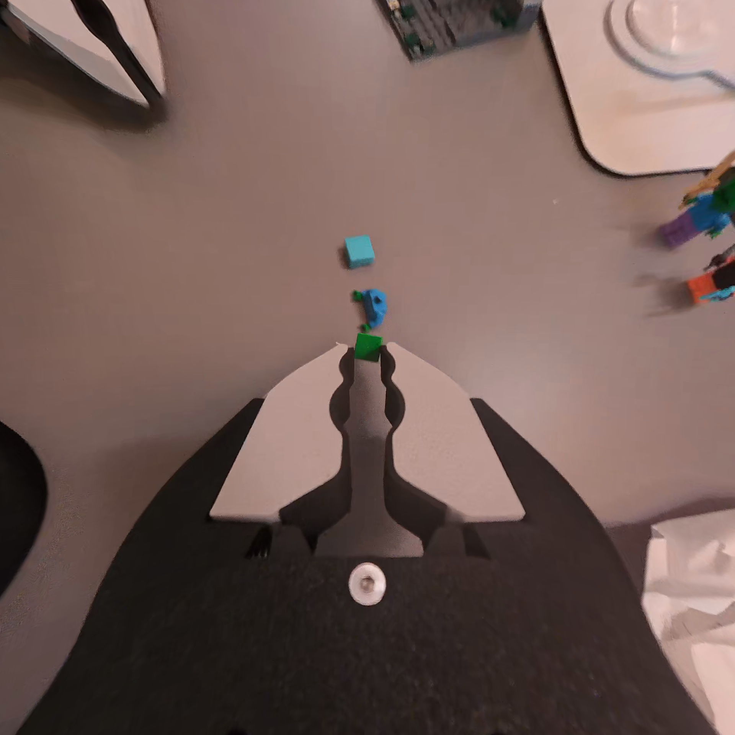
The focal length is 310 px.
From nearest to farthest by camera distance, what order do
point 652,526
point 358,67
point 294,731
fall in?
point 294,731, point 652,526, point 358,67

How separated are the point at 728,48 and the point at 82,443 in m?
0.489

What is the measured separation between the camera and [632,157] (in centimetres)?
20.2

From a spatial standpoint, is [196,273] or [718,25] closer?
[196,273]

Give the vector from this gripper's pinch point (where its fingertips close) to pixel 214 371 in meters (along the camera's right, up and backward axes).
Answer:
(-0.084, -0.011, -0.026)

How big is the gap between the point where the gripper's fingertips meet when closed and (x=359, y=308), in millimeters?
45

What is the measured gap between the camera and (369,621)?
45 millimetres

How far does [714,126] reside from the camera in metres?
0.209

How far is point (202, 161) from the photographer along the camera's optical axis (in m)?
0.195

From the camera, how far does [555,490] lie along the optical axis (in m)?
0.069

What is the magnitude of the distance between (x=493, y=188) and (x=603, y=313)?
0.103m

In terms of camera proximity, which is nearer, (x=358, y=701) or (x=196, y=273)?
(x=358, y=701)

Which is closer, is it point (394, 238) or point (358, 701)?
point (358, 701)

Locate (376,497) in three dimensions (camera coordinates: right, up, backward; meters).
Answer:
(0.005, -0.068, -0.161)

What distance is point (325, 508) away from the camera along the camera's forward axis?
2.78 inches

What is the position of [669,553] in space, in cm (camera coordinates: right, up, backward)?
(13.3, -8.2, -13.5)

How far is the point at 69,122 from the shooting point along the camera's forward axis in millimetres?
197

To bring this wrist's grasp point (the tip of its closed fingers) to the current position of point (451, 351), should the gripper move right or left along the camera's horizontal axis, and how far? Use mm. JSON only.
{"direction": "right", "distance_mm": 48}

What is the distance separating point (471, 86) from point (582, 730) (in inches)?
11.82

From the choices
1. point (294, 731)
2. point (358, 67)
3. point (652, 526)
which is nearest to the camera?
point (294, 731)

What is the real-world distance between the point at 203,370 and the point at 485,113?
0.247 meters

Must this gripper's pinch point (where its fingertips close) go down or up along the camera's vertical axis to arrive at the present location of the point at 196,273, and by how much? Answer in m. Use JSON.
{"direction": "up", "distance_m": 0.047}

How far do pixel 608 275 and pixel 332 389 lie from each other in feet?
0.638

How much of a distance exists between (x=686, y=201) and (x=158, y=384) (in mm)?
310

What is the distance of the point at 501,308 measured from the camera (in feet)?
0.602

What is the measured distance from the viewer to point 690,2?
0.218m

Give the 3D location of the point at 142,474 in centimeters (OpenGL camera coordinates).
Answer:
(-11.6, -5.5, -15.9)
